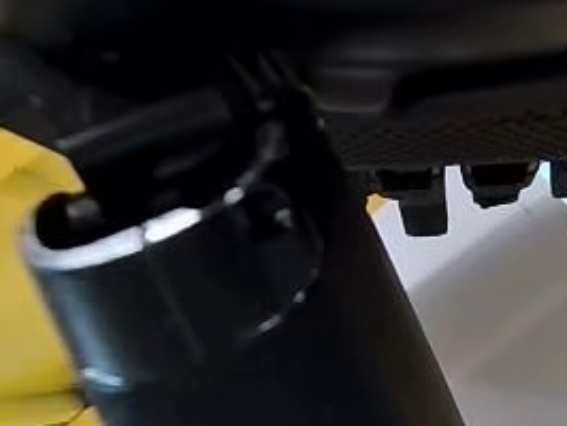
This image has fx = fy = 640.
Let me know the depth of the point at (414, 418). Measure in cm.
Its depth is about 6.8 centimeters.
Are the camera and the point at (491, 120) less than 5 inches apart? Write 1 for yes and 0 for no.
1
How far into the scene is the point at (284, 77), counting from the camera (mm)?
About 65 millimeters from the camera.
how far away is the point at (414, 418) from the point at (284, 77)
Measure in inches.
It's about 1.5 inches.
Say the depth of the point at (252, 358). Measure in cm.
6.3 centimeters.
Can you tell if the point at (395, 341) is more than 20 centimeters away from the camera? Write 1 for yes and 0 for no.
0
